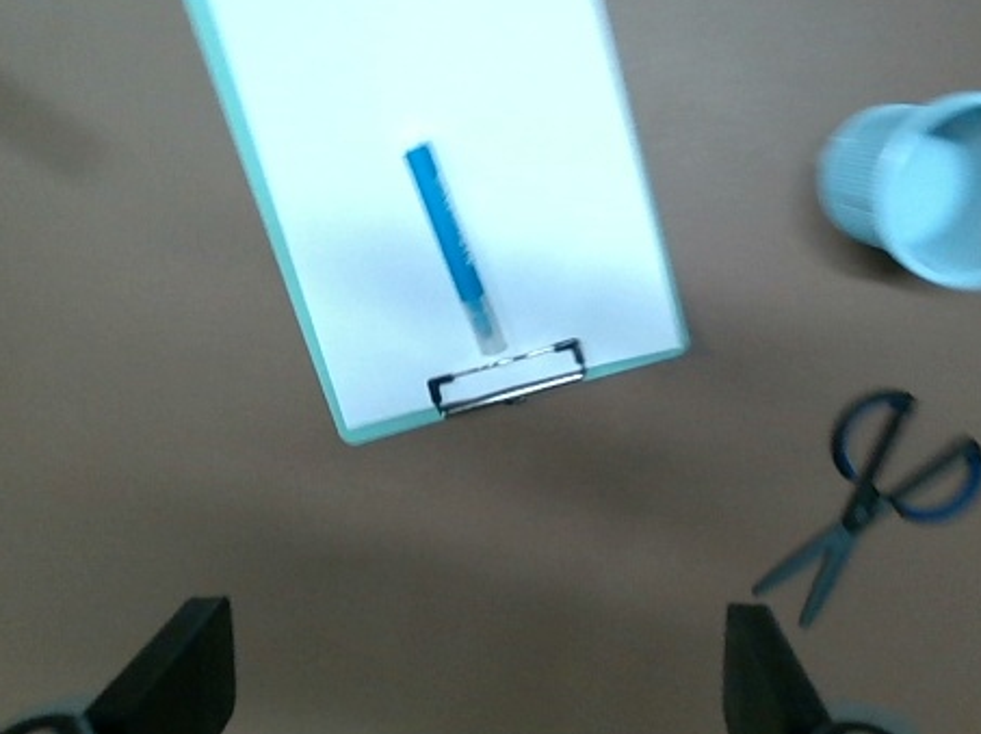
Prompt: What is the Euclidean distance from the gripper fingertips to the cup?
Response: roughly 40.6 centimetres

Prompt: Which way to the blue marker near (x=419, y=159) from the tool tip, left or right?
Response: left

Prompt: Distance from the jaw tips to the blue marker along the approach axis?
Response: roughly 32.9 centimetres

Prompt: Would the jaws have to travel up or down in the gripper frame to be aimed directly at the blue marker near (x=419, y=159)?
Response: up

